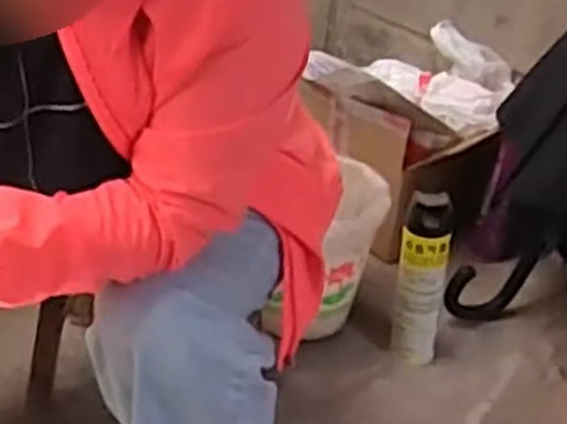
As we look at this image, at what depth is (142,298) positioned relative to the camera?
30.15 inches

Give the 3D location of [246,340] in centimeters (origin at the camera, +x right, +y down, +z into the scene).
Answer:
(-3.3, 11.2, 81.4)

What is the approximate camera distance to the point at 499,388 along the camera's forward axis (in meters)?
1.347

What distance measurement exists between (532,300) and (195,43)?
36.66 inches

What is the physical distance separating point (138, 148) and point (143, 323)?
0.473 ft

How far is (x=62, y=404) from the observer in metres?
1.276

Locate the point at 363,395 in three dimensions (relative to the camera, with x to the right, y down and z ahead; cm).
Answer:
(11.1, 26.2, 133.4)

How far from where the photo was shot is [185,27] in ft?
2.211

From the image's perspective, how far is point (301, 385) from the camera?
1.338 metres

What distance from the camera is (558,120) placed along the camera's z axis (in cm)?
136.3

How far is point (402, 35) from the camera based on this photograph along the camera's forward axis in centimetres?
170.3

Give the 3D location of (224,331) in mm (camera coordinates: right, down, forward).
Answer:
(-51, 102, 797)

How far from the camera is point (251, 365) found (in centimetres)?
79.8

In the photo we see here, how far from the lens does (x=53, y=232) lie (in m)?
0.676
